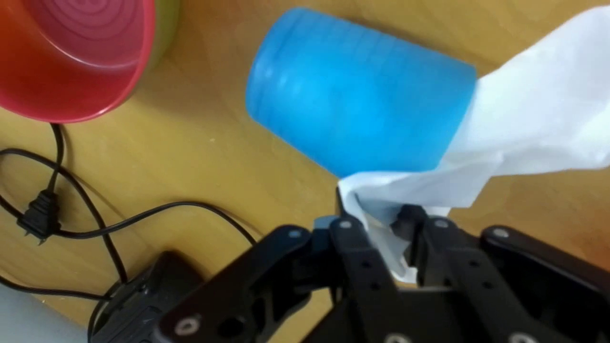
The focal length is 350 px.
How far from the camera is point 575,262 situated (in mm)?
105

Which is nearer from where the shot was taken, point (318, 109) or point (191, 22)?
point (318, 109)

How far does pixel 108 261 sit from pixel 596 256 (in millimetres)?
366

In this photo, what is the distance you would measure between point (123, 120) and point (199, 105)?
0.055 metres

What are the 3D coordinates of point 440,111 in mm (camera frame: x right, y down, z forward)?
(51, -24, 136)

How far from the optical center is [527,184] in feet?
0.699

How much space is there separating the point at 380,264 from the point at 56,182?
263mm

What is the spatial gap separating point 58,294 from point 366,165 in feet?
1.057

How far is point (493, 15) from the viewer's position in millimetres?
171

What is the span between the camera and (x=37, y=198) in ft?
0.829

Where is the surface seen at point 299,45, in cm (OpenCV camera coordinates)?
(-0.4, -5.4, 14.7)

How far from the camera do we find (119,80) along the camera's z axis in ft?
0.620

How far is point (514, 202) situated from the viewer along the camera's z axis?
220 millimetres

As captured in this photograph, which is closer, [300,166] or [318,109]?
[318,109]

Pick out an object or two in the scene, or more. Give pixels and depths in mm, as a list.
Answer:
- blue cup (362, 95): 140 mm
- red bowl (91, 53): 196 mm

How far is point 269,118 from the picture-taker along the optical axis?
0.161 meters

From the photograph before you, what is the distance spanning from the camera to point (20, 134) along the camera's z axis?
9.58 inches

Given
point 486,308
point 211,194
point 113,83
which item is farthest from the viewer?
point 211,194
